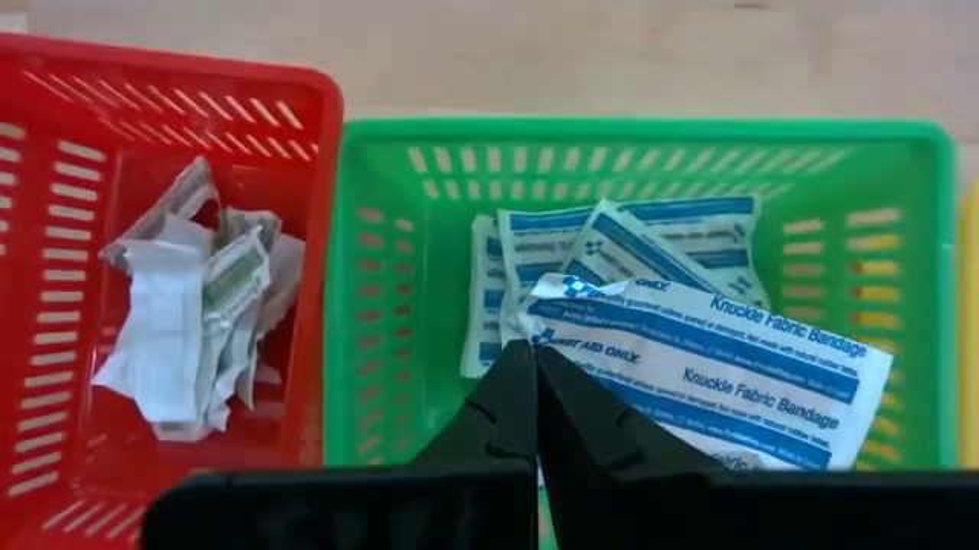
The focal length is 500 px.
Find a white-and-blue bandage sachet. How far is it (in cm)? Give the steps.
Position in the image: (762, 387)
Endpoints: (522, 310), (869, 425)
Span in pixels = sqrt((869 - 522)^2 + (425 - 310)^2) = 366 px
True span ≈ 8.4 cm
Depth = focal length * true span / span in pixels = 500 * 8.4 / 366 = 11.5 cm
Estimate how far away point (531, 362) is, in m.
0.10
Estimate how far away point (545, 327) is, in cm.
11.5
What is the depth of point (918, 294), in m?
0.12
